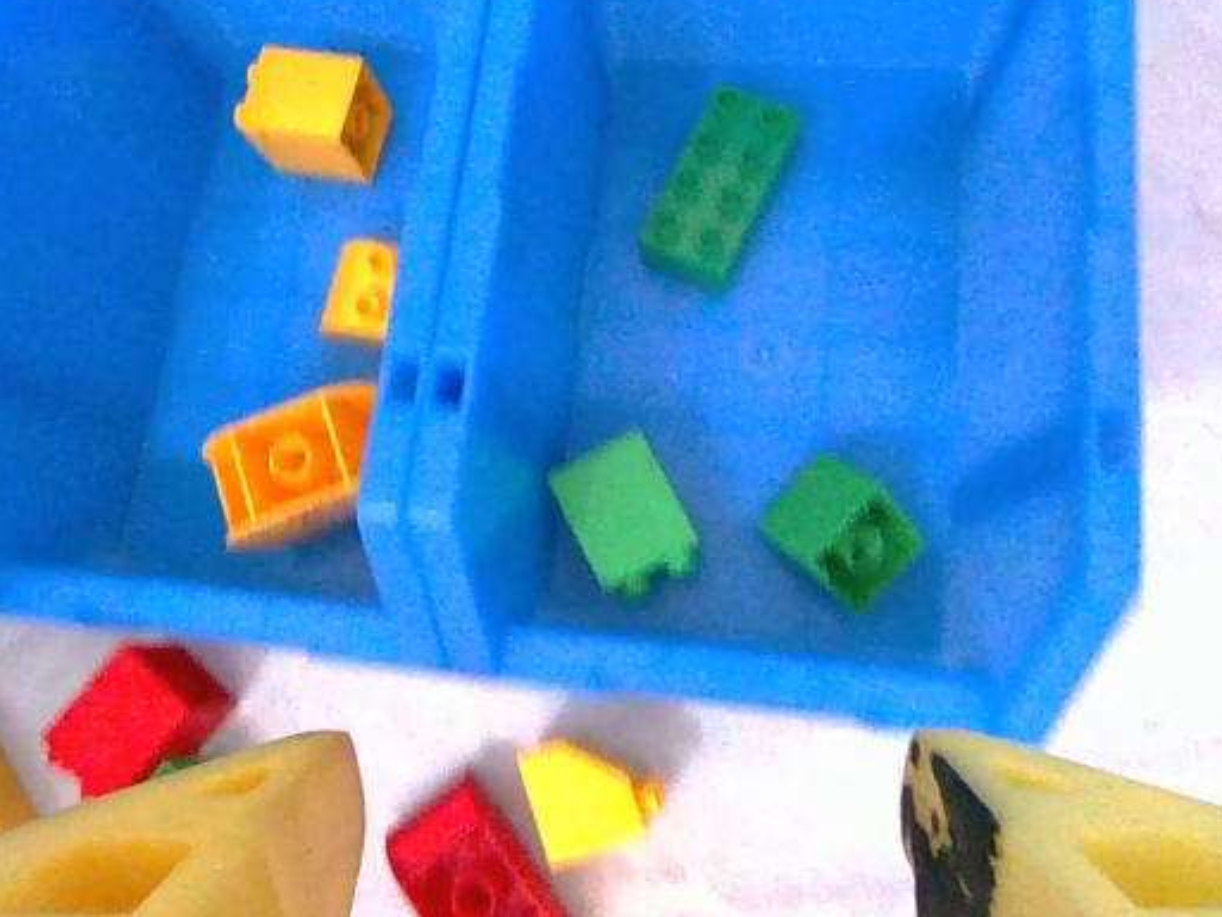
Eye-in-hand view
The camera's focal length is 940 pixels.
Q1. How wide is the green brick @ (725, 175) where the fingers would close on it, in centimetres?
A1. Something like 3.2cm.

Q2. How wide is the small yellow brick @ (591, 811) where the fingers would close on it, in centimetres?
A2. Something like 3.0cm.

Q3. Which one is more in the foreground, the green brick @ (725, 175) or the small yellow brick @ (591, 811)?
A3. The small yellow brick, it seems.

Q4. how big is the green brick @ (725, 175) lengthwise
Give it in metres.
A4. Roughly 0.066m.

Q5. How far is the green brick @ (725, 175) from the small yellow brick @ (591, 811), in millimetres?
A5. Estimated: 203mm.

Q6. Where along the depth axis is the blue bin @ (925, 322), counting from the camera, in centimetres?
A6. Somewhere near 31.2cm.

